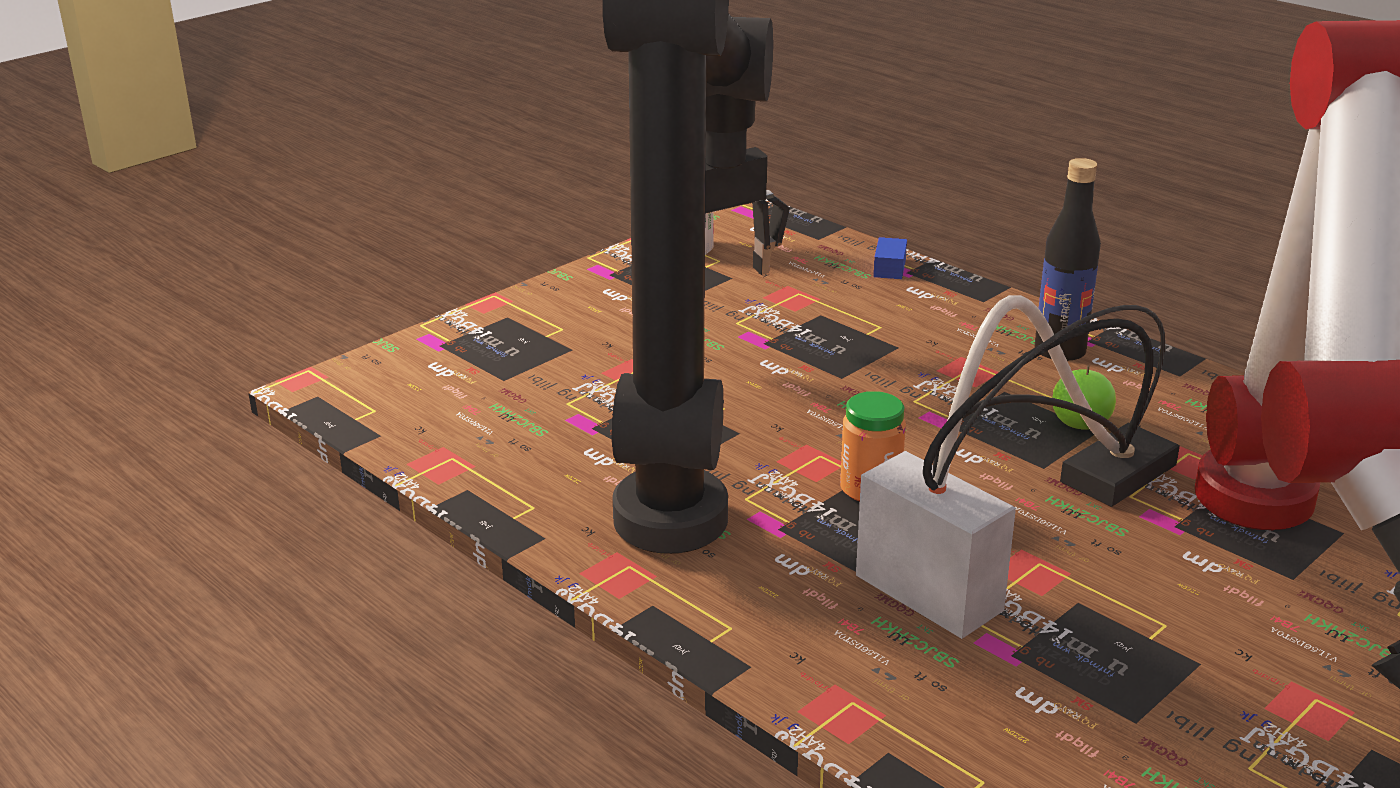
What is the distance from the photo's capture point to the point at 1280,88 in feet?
16.698

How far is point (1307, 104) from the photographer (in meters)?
1.278

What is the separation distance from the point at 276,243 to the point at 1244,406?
10.185 feet

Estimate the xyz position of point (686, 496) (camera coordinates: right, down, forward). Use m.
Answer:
(-0.013, 0.097, 1.461)

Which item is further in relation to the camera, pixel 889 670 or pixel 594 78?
pixel 594 78

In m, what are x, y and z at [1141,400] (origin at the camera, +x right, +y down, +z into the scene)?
(0.429, 0.006, 1.503)

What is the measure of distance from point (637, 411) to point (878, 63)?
4.152m

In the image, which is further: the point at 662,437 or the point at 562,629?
the point at 562,629

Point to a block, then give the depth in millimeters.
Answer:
(890, 258), 1970 millimeters

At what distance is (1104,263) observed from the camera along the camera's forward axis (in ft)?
12.877

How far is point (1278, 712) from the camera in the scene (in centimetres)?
126.7

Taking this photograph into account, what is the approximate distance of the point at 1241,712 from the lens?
4.158 ft

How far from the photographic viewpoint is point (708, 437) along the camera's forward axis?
1.407m

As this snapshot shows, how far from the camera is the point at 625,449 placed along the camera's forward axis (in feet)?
4.681

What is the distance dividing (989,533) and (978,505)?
2.8 cm

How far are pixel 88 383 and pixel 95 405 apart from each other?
10.8cm

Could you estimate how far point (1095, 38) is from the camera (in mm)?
5579

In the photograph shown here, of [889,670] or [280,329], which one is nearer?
[889,670]
